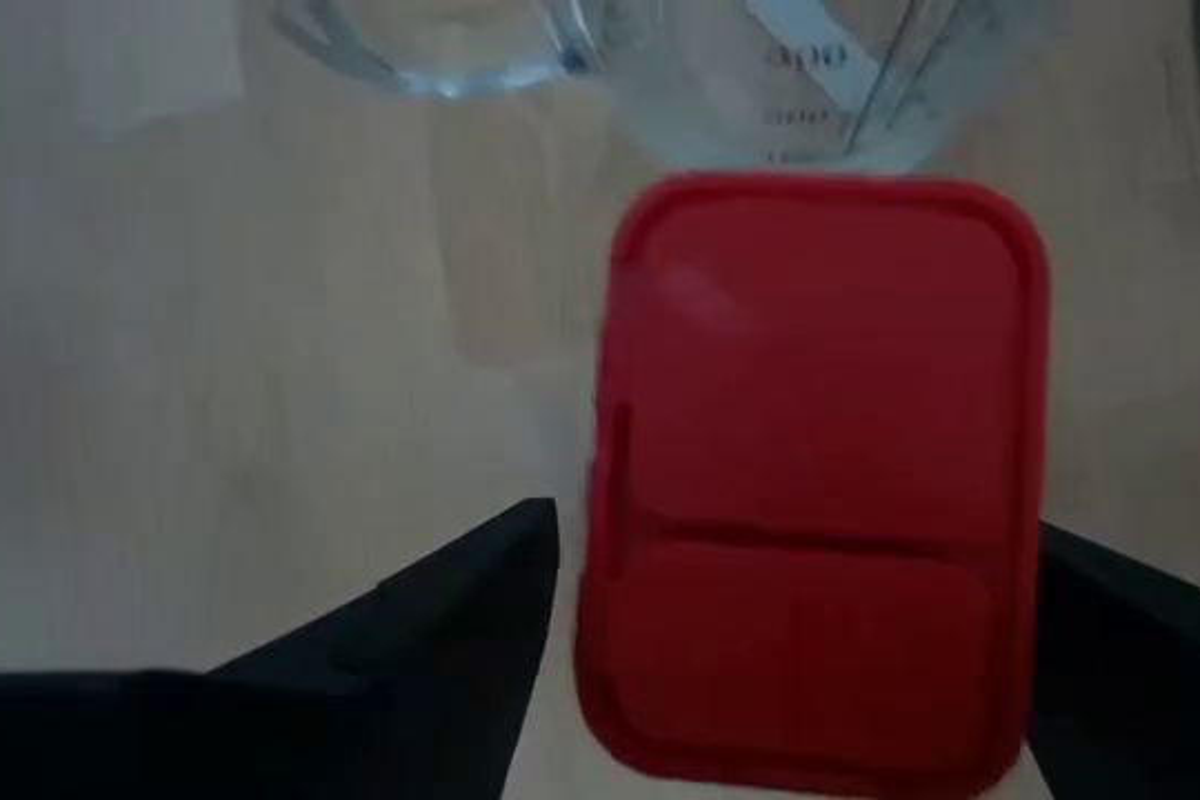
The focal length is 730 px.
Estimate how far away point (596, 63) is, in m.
0.166
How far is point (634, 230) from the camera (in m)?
0.079
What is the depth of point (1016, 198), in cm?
15.6
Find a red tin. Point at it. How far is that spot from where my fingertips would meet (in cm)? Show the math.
Where the fingertips would meet: pixel (759, 527), depth ≈ 10.9 cm
Red tin: pixel (816, 481), depth ≈ 7.5 cm
Ahead = object depth - fingertip depth = 7.5 - 10.9 = -3.4 cm
Right of the fingertips ≈ 0.3 cm
Down from the fingertips ≈ -1.1 cm
Total distance = sqrt(ahead^2 + right^2 + down^2) = sqrt((-3.4)^2 + 0.3^2 + (-1.1)^2) = 3.6 cm
